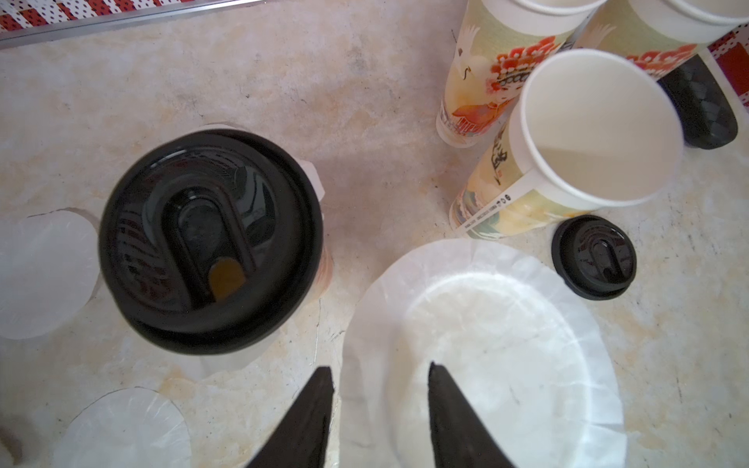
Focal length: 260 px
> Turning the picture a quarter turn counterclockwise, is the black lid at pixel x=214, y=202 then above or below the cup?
Below
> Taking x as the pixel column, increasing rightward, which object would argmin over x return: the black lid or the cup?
The black lid
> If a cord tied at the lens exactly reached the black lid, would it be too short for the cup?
Yes
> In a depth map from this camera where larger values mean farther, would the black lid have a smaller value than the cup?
Yes
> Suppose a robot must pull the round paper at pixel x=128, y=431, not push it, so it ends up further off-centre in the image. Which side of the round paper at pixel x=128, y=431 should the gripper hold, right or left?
Left
